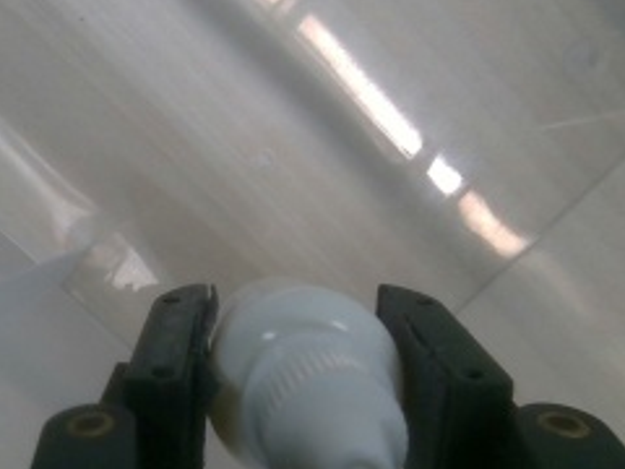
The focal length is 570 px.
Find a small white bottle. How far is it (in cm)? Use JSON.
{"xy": [305, 415], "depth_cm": 7.1}
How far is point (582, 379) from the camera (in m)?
0.177
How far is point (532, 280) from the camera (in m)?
0.169
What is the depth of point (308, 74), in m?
0.156
